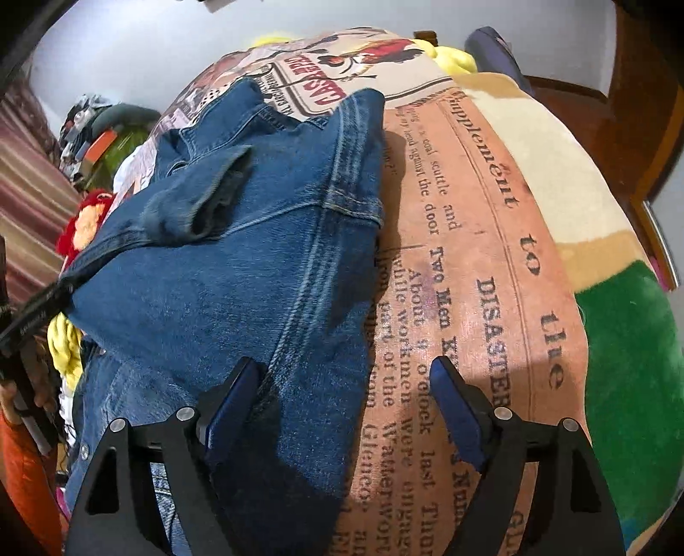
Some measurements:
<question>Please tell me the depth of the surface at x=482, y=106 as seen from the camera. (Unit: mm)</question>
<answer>175</answer>
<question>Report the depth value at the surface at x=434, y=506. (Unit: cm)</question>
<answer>7.9</answer>
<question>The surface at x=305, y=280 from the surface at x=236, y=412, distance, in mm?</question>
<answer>64</answer>
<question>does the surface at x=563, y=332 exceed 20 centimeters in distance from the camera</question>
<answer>No.</answer>
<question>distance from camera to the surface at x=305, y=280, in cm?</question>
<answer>11.8</answer>
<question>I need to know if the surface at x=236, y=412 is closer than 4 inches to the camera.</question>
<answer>Yes.</answer>
